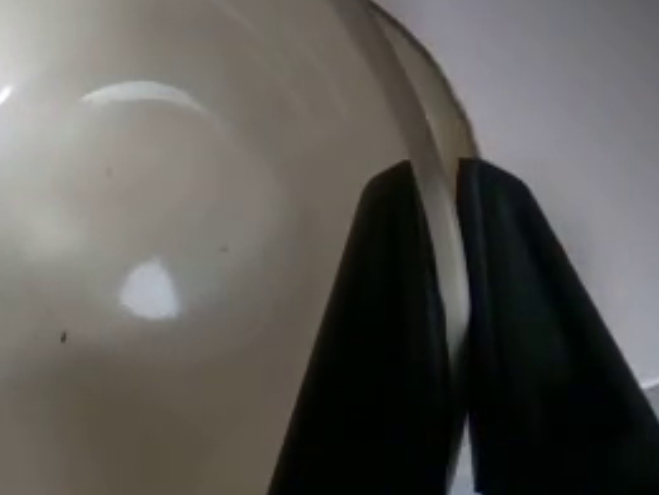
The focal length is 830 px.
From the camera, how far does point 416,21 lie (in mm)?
196

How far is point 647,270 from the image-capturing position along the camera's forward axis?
0.585 feet

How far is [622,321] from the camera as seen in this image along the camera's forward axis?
180 mm

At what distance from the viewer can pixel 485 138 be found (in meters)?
0.190

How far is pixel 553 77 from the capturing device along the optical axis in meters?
0.186

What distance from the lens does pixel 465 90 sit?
19.2cm
